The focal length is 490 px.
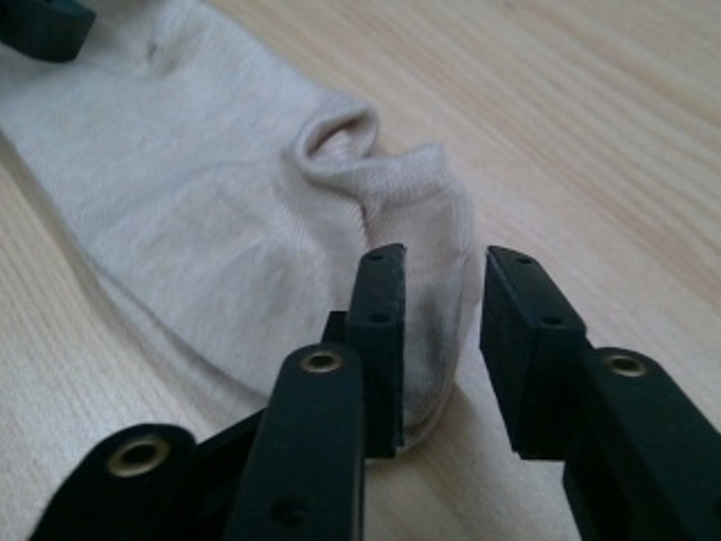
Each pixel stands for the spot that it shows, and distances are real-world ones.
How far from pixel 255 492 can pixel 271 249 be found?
70 mm

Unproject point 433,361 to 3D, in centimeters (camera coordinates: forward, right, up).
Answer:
(10.1, 1.5, -1.9)

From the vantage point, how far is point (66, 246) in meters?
0.137

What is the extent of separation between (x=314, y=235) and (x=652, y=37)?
17.0cm

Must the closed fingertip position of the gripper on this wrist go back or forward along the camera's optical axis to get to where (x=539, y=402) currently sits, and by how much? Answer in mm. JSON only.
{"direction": "back", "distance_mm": 38}

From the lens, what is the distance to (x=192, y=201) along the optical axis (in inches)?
4.92

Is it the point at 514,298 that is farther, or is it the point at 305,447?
the point at 514,298

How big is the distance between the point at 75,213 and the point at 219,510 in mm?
99

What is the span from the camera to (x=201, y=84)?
6.55 inches

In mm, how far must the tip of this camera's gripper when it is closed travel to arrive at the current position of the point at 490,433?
34

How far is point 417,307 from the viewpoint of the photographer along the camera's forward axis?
0.366 feet

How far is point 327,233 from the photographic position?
0.117 m

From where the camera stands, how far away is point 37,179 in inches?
5.77

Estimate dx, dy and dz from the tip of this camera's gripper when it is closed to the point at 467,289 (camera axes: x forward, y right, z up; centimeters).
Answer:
(0.7, 0.7, 0.2)

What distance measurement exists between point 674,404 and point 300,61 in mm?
166

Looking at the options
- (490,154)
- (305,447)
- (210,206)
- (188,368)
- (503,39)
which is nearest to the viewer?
(305,447)

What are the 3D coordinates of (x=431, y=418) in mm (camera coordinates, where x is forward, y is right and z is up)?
(110, 16, -34)

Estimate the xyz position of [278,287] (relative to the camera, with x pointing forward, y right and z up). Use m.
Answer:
(0.108, -0.017, -0.004)

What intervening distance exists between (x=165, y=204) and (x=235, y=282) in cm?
3.2

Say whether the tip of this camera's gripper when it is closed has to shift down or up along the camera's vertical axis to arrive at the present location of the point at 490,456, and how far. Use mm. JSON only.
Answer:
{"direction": "down", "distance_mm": 36}

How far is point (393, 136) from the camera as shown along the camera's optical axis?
162 mm

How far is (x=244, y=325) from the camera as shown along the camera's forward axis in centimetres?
10.3

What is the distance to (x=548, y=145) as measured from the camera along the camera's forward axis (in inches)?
6.24

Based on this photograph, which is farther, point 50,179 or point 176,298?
point 50,179

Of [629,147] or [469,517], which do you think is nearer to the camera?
[469,517]

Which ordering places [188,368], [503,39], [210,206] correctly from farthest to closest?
[503,39], [210,206], [188,368]

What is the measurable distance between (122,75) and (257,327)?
0.116 metres
